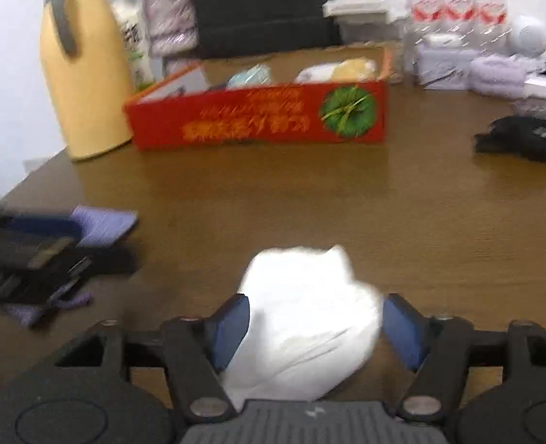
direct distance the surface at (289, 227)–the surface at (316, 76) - 298 mm
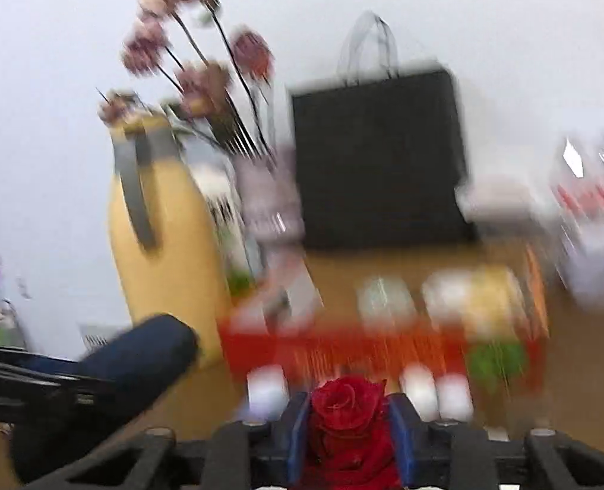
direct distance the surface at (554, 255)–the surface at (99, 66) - 1048 mm
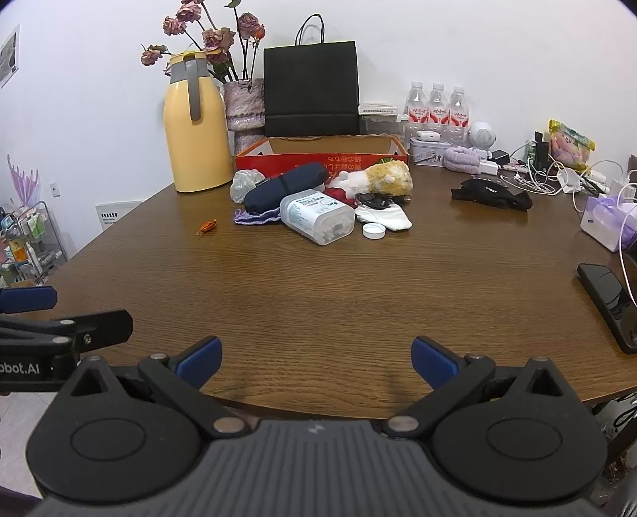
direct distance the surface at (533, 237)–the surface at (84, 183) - 1622 mm
